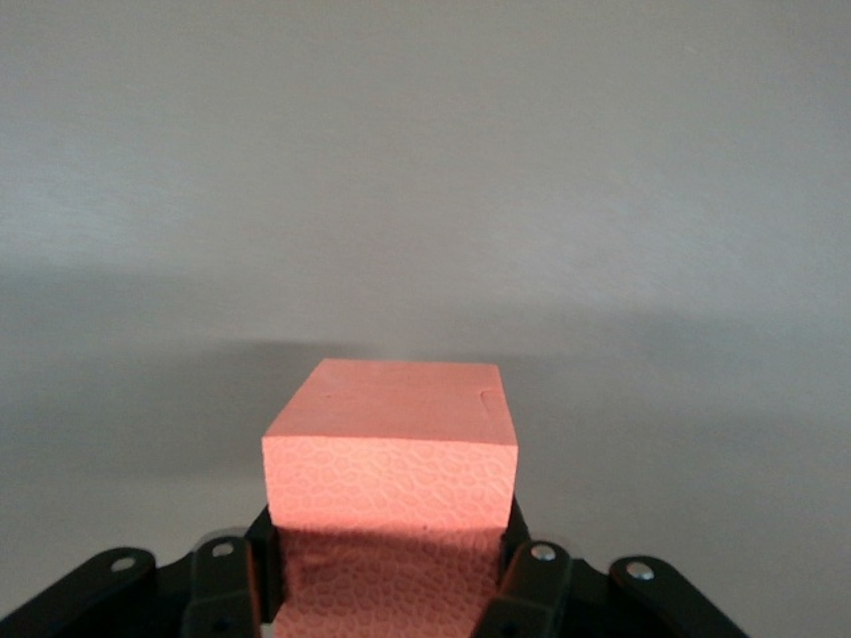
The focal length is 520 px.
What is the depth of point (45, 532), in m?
0.266
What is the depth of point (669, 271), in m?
0.293
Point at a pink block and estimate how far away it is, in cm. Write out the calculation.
Location: (391, 455)
Edge pixels: (269, 499), (511, 499)
Apparent size = 511 - 269 = 242 px
Real size ≈ 5.7 cm
Depth = focal length · real size / apparent size = 520 · 5.7 / 242 = 12.2 cm
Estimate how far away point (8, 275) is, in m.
0.251
